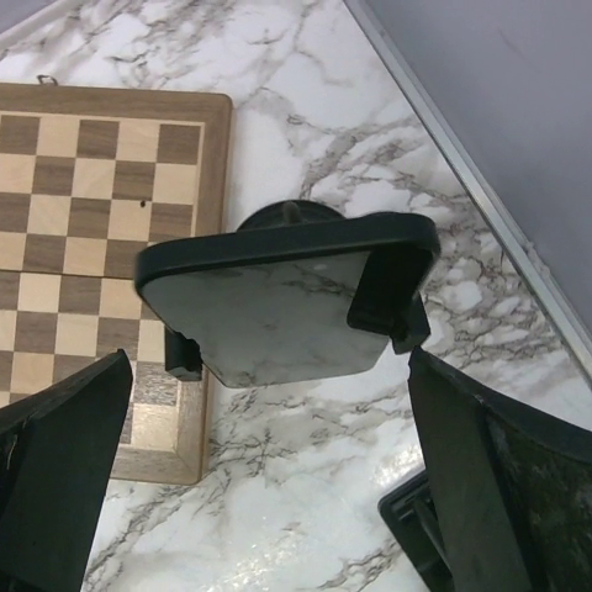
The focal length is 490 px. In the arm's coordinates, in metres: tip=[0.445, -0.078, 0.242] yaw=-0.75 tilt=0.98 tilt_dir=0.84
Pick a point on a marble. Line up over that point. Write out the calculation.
Marble: pixel (280, 517)
Where the gripper would land: (290, 355)
Error right in the image: about -0.009 m
Error up in the image: about -0.121 m
Image right, in the arm's axes = (cos(yaw), sin(yaw)) = (cos(-0.75), sin(-0.75)) = (0.732, -0.682)
Image up, in the arm's axes = (-sin(yaw), cos(yaw)) = (0.682, 0.732)
Move = error right * image right + error up * image up = -0.009 * (0.732, -0.682) + (-0.121) * (0.682, 0.732) = (-0.089, -0.082) m
Goal = tip + move = (0.445, -0.078) + (-0.089, -0.082) = (0.356, -0.160) m
Length of the move = sqrt((-0.089)^2 + (-0.082)^2) = 0.121 m
Lined up before moving (within 0.02 m)? 0.121 >= 0.02, so no
